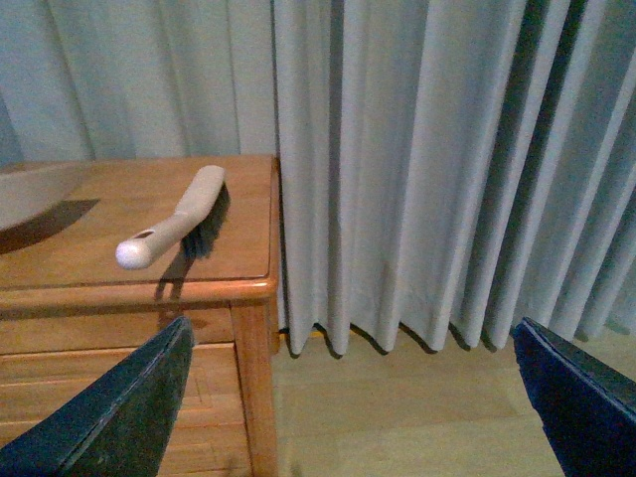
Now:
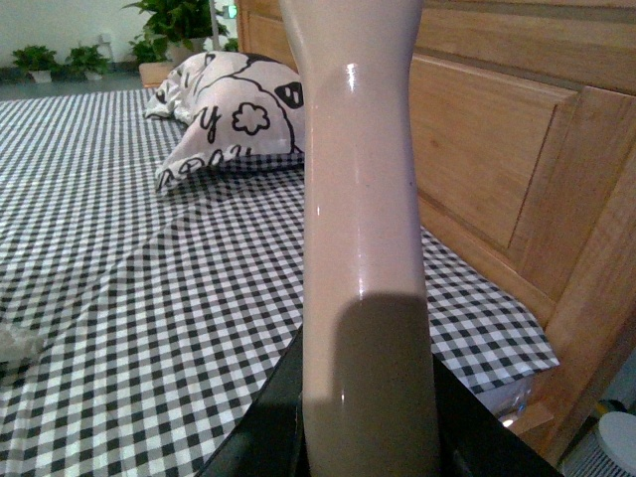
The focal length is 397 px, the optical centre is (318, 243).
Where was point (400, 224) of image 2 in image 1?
moved
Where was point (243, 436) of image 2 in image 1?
on the gripper
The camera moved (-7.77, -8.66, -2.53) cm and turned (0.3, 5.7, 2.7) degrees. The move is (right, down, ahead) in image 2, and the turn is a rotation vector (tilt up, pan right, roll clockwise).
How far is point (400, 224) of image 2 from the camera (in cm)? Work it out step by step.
In image 1: it moved, so can't triangulate
Estimated depth ≈ 7.7 cm
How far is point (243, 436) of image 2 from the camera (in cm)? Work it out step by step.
In image 1: it moves with the camera, so can't triangulate
Estimated depth ≈ 6.7 cm
